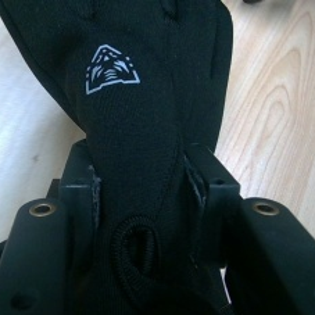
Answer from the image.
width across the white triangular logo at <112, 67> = 16 mm.
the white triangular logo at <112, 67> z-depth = 96 mm.
